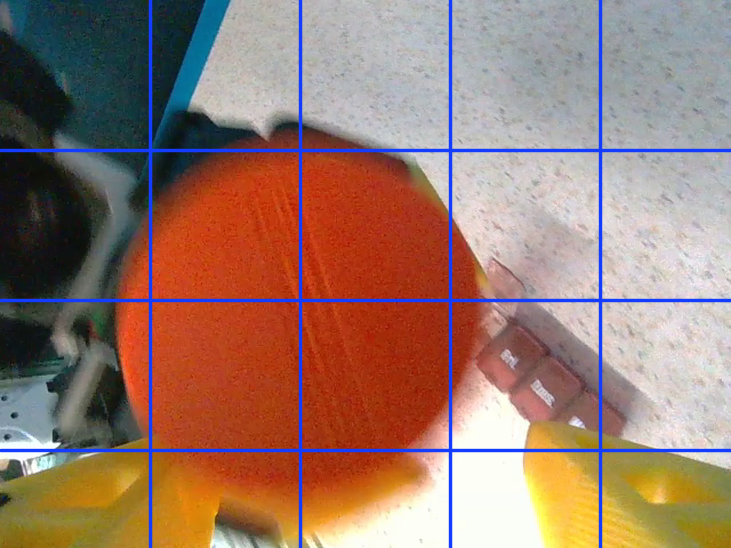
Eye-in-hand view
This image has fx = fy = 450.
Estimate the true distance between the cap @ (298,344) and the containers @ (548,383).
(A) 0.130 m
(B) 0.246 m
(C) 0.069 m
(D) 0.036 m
B
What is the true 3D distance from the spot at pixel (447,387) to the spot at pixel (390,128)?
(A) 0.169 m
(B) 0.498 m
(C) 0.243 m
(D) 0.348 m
D
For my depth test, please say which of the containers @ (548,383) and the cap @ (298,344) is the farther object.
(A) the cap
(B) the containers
B
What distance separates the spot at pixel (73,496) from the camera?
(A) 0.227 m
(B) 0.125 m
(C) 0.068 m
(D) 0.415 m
C
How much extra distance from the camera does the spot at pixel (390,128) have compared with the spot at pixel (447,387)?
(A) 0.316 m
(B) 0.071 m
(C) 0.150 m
A
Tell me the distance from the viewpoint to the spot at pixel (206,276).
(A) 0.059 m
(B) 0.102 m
A
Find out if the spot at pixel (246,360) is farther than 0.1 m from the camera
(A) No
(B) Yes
A
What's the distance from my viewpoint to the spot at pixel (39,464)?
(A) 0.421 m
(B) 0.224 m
A
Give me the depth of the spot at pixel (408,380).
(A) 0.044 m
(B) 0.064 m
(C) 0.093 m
B
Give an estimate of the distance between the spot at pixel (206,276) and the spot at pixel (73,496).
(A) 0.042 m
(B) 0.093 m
A
